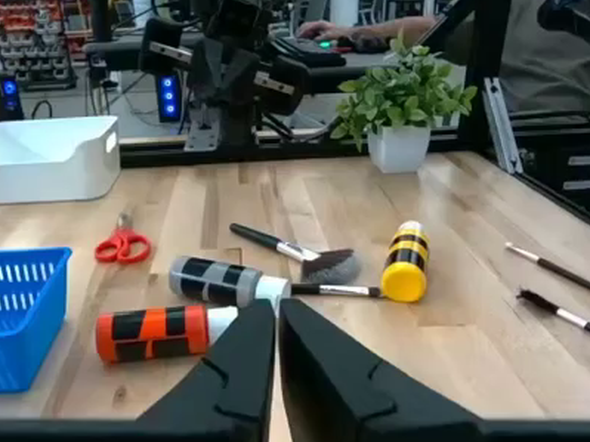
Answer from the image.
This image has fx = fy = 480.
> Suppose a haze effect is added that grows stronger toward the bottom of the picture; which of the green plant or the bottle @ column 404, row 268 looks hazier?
The bottle
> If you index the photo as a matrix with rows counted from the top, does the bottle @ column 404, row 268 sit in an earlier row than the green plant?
No
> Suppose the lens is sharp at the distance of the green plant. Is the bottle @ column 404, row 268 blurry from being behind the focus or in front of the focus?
In front of the focus
